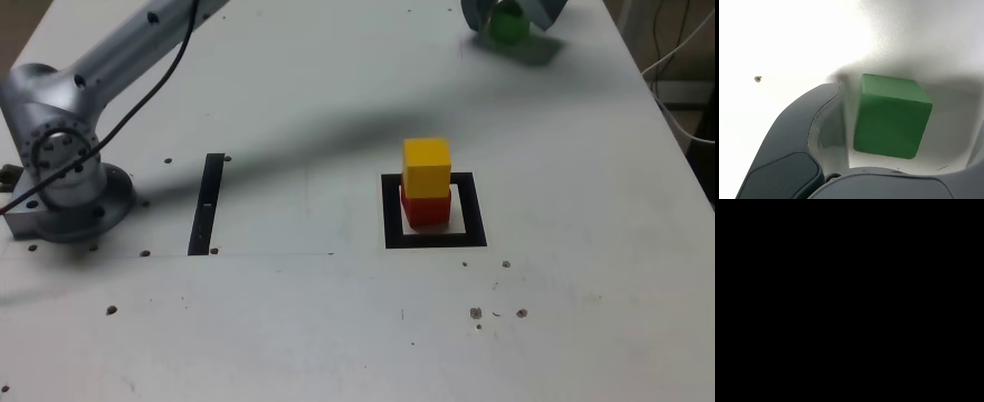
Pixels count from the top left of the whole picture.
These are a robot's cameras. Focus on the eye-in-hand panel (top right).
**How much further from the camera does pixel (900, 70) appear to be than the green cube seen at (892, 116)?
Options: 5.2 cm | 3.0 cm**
3.0 cm

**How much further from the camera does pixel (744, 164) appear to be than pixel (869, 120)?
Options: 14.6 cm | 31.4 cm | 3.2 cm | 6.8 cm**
6.8 cm

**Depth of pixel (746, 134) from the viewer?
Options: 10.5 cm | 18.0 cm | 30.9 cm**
18.0 cm

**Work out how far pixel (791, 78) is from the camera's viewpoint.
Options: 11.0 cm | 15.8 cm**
15.8 cm

